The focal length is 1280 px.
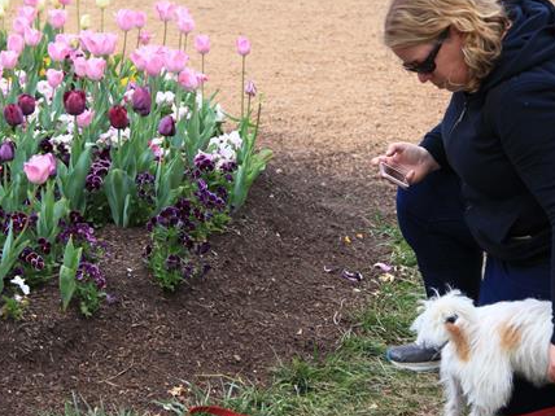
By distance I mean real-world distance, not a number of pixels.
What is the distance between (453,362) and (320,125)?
3.20 m

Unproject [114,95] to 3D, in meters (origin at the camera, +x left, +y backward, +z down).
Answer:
(0.64, -5.03, -0.44)

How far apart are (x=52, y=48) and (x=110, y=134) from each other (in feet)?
1.53

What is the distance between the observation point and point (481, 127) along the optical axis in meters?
3.50

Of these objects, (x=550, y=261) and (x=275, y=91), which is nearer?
(x=550, y=261)

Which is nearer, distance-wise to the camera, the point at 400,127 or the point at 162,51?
the point at 162,51

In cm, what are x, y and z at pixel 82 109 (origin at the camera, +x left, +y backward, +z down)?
(64, -421, -33)

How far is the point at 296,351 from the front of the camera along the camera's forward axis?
426 cm

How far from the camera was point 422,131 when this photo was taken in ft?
21.9

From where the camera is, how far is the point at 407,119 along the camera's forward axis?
6895 mm

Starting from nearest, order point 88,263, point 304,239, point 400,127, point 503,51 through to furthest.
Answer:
point 503,51 → point 88,263 → point 304,239 → point 400,127

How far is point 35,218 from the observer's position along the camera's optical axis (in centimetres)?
416

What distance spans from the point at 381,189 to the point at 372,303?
125cm

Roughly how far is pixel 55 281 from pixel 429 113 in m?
3.37

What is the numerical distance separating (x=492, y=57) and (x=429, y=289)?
1112 mm

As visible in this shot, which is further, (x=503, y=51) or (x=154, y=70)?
(x=154, y=70)

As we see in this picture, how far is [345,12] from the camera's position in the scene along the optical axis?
9385 mm

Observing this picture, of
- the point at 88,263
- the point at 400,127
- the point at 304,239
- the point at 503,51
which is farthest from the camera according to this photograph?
the point at 400,127

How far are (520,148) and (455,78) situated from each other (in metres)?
0.26

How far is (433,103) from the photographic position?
7188mm

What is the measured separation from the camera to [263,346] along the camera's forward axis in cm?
423

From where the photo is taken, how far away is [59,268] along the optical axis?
411cm

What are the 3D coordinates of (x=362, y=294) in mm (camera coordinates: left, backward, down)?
(-309, -4718, 317)
